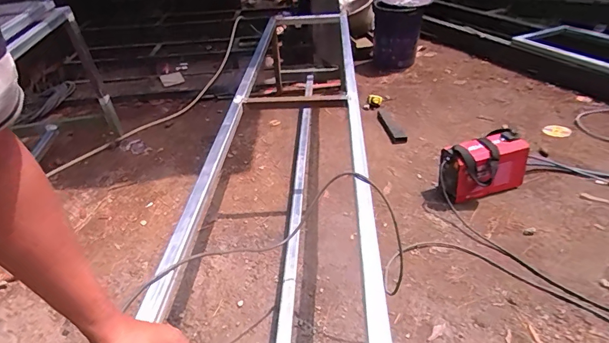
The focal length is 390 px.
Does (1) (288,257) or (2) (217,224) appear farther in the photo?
(2) (217,224)

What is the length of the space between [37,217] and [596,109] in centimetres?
207.2

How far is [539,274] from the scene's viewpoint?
1.07m

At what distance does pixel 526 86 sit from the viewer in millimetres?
2021

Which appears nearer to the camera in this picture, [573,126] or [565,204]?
[565,204]

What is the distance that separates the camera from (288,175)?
5.137ft

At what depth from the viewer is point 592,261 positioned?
3.520 ft

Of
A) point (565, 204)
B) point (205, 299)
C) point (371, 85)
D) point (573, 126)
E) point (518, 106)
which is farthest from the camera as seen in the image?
point (371, 85)

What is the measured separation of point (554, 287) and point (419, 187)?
1.746 feet

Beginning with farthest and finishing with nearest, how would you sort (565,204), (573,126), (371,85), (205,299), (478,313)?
1. (371,85)
2. (573,126)
3. (565,204)
4. (205,299)
5. (478,313)

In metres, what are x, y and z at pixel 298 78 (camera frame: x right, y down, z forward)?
(-0.038, -0.537, 2.238)

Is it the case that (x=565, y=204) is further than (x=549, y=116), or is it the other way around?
(x=549, y=116)

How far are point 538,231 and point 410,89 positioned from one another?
1188 mm

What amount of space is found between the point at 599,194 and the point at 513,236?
36.6 centimetres

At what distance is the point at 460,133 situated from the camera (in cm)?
172.0

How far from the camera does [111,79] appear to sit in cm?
253.2

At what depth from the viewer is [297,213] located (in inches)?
49.76

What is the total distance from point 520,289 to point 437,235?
269 millimetres

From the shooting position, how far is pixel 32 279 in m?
0.42

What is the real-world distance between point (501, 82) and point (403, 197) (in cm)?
119.5

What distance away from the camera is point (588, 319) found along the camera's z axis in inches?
37.50

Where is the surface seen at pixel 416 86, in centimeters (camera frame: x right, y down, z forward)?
(62.2, -47.0, 216.5)

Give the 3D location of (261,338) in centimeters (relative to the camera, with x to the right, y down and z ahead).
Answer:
(-11.1, 43.2, 99.0)
